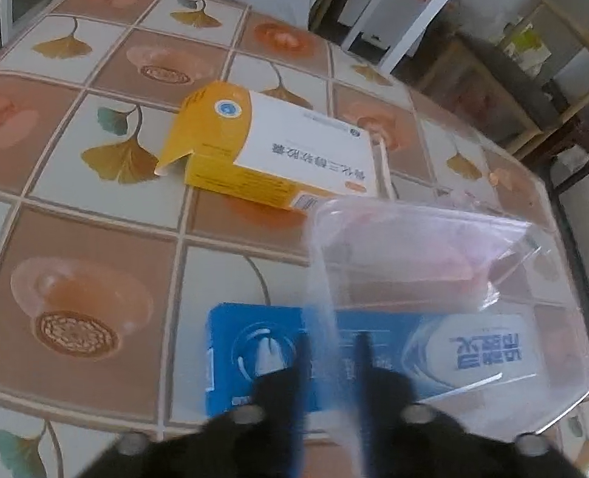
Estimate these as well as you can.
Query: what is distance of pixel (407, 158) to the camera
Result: Its depth is about 31.4cm.
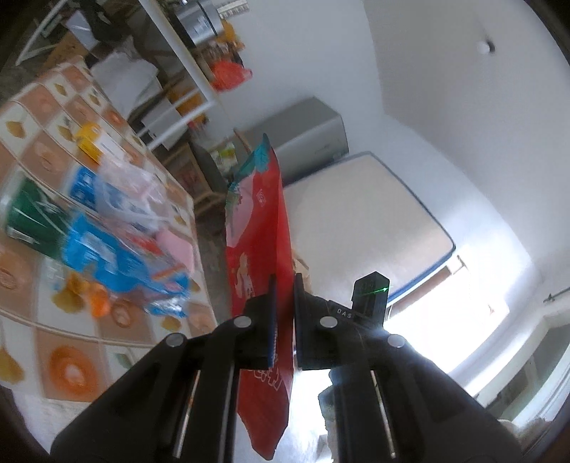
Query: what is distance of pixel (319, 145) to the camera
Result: Its depth is about 219.4cm.
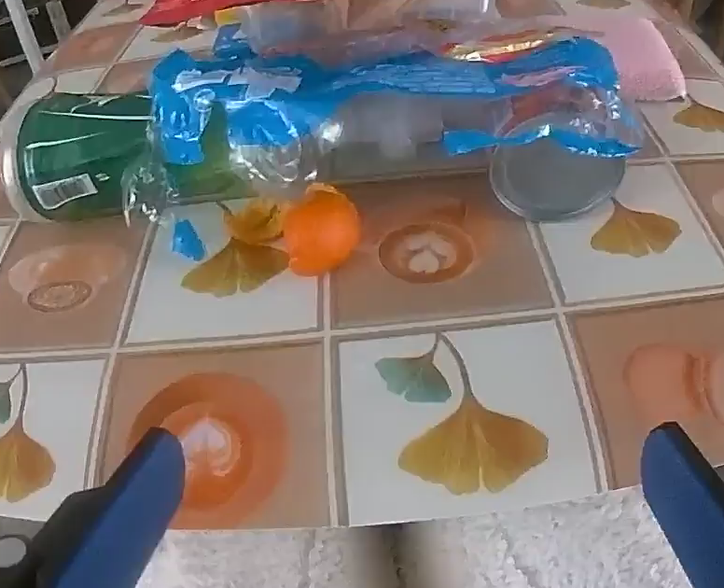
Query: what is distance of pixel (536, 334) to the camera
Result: Its depth is about 22.9cm.
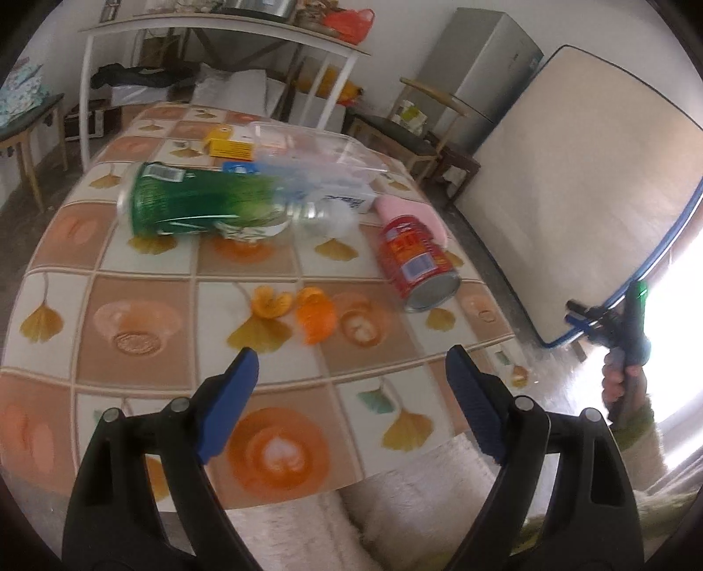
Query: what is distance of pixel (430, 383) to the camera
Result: Its depth is about 22.7cm.
